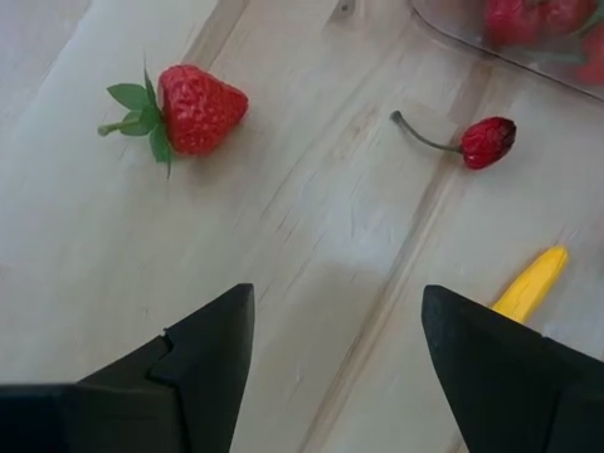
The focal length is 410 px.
How far is the point at x=532, y=58 from me, looking through this camera? (Unit: mm) Leave out the unit.

179

Tell me the distance from the viewpoint to the point at x=383, y=410. (Unit: mm) Leave out the unit.

168

Could you work out the distance between the point at x=15, y=35 and the point at x=464, y=383? (Unit: mm) Leave out the unit.

204

distance camera the point at x=464, y=306
(Unit: mm) Leave out the unit.

89

depth of the point at x=110, y=128
(Unit: mm) Leave out the unit.

145

